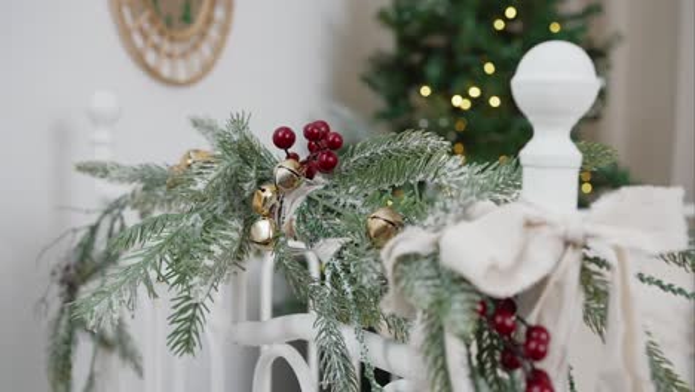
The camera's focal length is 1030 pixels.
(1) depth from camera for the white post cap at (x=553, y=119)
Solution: Estimated at 84.7 cm.
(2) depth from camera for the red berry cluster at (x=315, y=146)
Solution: Estimated at 110.3 cm.
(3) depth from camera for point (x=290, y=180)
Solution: Estimated at 103.9 cm.
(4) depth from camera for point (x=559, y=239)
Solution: Estimated at 81.0 cm.
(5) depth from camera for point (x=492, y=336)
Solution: Estimated at 84.1 cm.
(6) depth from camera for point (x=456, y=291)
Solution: Estimated at 79.0 cm.
